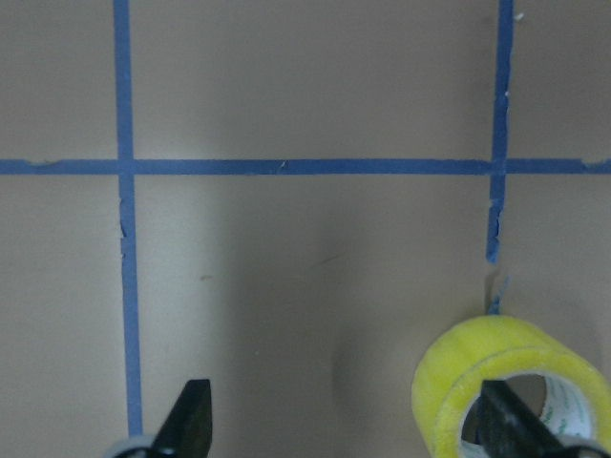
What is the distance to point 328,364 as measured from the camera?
31.1 centimetres

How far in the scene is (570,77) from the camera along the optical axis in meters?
0.277

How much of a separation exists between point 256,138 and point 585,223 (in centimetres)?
22.3

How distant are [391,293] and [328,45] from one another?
164mm

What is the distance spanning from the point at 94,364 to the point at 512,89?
0.329m

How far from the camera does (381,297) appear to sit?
30.2 cm

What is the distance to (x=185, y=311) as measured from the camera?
0.300 metres

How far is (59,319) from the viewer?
0.298m

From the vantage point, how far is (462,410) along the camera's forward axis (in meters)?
0.247

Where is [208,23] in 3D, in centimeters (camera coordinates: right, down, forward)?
(-6.3, -12.3, 26.7)

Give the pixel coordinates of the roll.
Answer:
[509, 373]

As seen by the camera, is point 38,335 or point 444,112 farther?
point 38,335

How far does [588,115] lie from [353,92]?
0.492 ft

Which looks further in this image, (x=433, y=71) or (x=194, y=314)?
(x=194, y=314)

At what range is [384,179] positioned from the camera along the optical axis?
287mm

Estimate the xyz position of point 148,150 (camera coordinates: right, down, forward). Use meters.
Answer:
(-0.103, -0.050, 0.280)

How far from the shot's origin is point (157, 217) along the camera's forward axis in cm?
28.8
